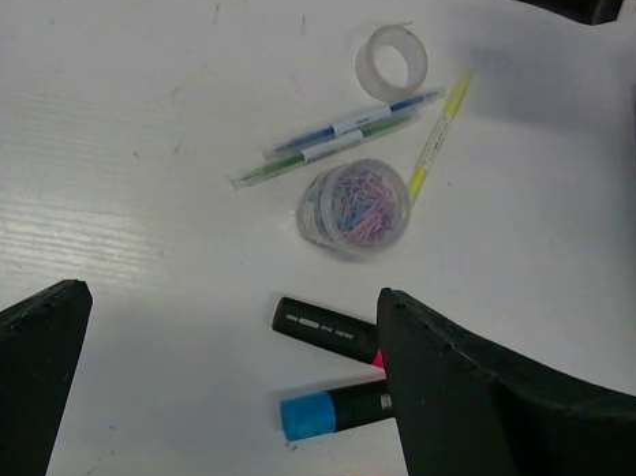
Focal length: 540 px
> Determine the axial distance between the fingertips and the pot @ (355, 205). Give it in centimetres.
14.4 centimeters
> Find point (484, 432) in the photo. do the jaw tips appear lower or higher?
Higher
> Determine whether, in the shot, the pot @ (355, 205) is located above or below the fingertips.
Above
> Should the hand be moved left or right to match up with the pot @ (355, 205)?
Right
